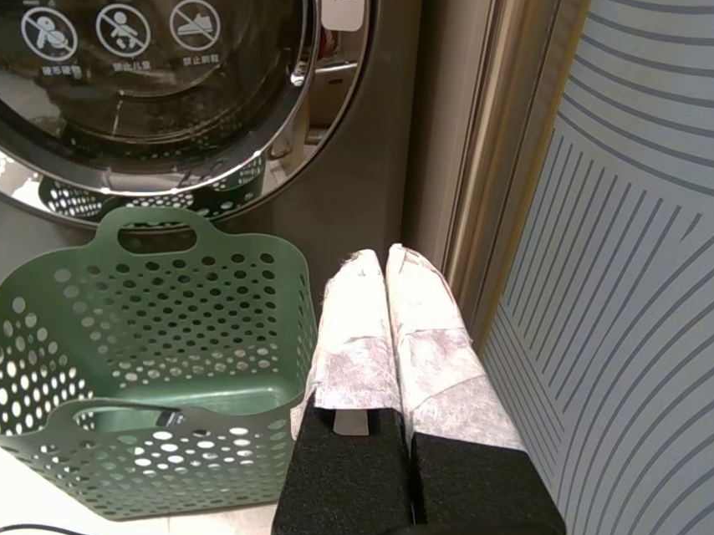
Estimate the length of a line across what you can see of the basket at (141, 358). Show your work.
Actual size ≈ 40.8 cm
Opposite edges: (97, 514), (185, 209)
Apparent size = sqrt((185 - 97)^2 + (514 - 209)^2) = 317 px
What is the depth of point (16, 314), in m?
0.669
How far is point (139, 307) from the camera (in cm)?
76.9
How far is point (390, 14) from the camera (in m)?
0.612
